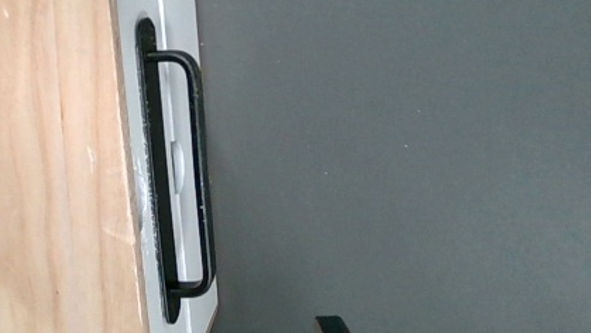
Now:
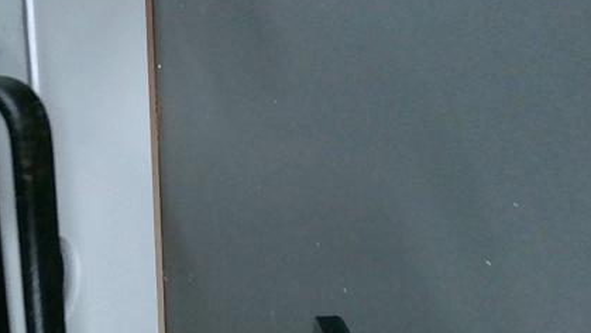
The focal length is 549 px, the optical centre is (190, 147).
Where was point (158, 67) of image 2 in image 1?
[202, 45]
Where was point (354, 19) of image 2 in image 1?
[324, 9]
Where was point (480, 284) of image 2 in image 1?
[406, 160]
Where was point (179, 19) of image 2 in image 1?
[215, 13]
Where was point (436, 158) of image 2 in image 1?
[376, 88]
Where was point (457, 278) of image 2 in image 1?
[393, 159]
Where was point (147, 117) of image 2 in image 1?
hidden
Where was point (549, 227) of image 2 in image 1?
[440, 122]
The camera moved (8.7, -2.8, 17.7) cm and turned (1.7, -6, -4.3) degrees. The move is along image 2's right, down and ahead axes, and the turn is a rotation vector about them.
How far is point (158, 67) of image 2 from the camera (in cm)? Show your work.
Same point in image 1: (202, 45)
Lens distortion: small
Without the rotation = (202, 45) rotated by (-1.7, 6, 4.3) degrees = (267, 64)
Parallax in x = 267 - 158 = 109 px
Pixels from centre = 267 - 190 = 77 px
Depth = (focal length * move right - pixels from centre * move ahead) / parallax = (549 * 8.7 - 77 * 17.7) / 109 = (4776.3 - 1362.9) / 109 = 3413.4 / 109 = 31.3 cm
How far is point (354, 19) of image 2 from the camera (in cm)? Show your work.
Same point in image 1: (324, 9)
Lens distortion: small
Without the rotation = (324, 9) rotated by (-1.7, 6, 4.3) degrees = (395, 35)
Parallax in x = 395 - 354 = 41 px
Pixels from centre = 395 - 190 = 205 px
Depth = (focal length * move right - pixels from centre * move ahead) / parallax = (549 * 8.7 - 205 * 17.7) / 41 = (4776.3 - 3628.5) / 41 = 1147.8 / 41 = 28.0 cm
